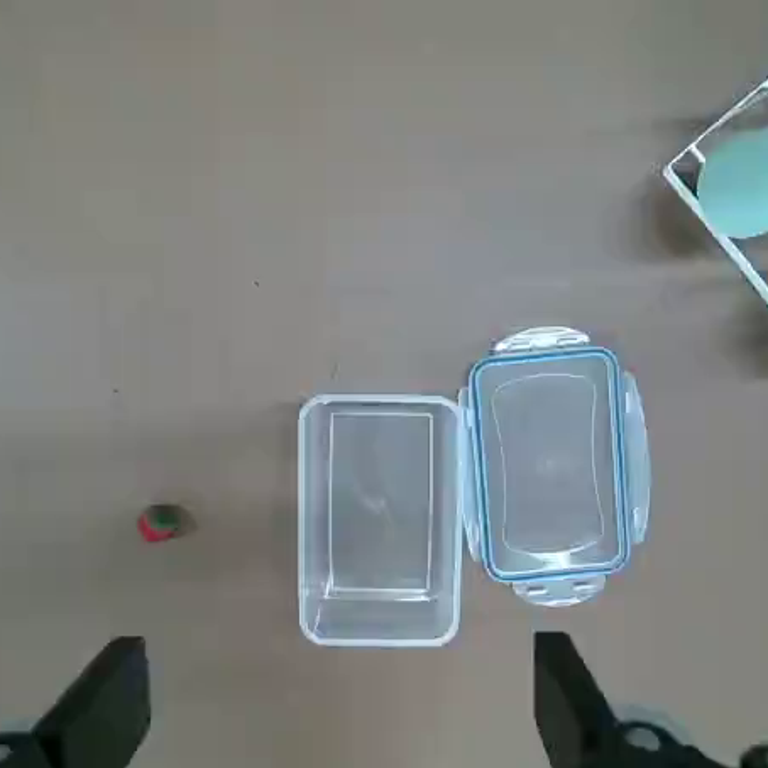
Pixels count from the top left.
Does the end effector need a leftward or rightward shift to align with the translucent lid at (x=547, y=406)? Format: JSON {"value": "right"}
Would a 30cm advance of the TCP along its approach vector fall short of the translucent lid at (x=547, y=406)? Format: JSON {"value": true}
